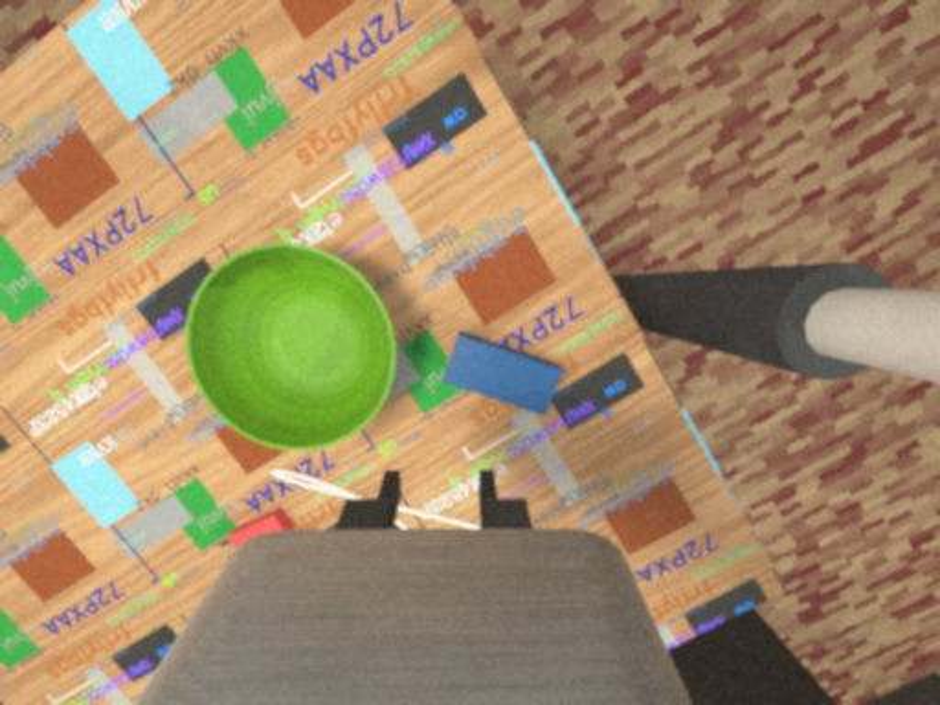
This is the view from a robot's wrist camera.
- side-to-side offset of the plug at (257, 525) from fingertips
(A) 16.6 centimeters to the right (B) 16.6 centimeters to the left
- (B)
- side-to-side offset of the bowl at (290, 346) from fingertips
(A) 13.0 centimeters to the right (B) 13.0 centimeters to the left
- (B)
- side-to-side offset of the spot at pixel (217, 371) from fingertips
(A) 17.3 centimeters to the left (B) 17.3 centimeters to the right
- (A)
- side-to-side offset of the block at (502, 373) from fingertips
(A) 4.0 centimeters to the right (B) 4.0 centimeters to the left
- (A)
- side-to-side offset of the spot at pixel (834, 346) from fingertips
(A) 27.0 centimeters to the left (B) 27.0 centimeters to the right
- (B)
- side-to-side offset of the spot at pixel (346, 358) from fingertips
(A) 8.5 centimeters to the right (B) 8.5 centimeters to the left
- (B)
- How much more must the gripper move forward for its fingers to be level with the spot at pixel (834, 346)?
(A) 10.4 centimeters (B) 5.6 centimeters
- (A)
